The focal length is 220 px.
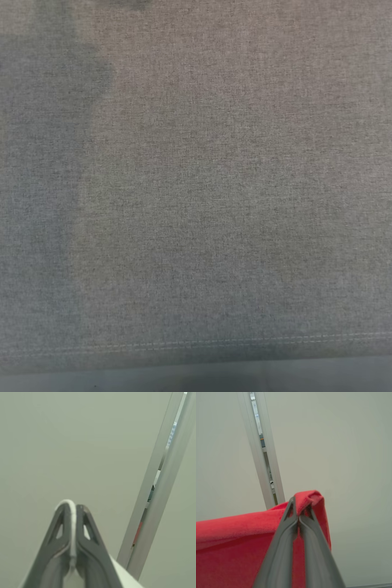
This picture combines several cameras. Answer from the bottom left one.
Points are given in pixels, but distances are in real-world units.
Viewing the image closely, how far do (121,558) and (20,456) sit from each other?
0.354 m

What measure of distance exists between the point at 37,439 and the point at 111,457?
18.0cm

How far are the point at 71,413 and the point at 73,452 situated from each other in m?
0.088

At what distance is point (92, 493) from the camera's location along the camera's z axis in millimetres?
529

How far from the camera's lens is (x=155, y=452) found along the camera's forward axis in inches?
22.08

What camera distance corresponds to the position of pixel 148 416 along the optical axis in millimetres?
549

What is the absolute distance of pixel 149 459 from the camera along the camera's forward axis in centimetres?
55.9

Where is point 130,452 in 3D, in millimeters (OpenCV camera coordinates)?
(76, -90, 545)

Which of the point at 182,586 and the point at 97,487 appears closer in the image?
the point at 97,487

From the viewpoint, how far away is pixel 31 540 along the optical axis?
19.65 inches

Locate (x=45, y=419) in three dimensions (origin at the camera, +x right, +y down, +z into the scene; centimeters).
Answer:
(-11.9, -16.0, 48.7)

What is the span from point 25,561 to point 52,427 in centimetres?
32.4

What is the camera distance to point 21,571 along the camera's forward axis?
1.630ft

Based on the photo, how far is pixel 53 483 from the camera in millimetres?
504

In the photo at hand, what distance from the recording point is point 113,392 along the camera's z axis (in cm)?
52.2

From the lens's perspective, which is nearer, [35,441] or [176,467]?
[35,441]

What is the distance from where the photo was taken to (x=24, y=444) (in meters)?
0.479

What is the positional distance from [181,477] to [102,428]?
9.33 inches

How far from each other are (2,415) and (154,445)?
36.2 centimetres

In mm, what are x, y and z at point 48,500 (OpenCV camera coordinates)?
(-117, 23, 503)
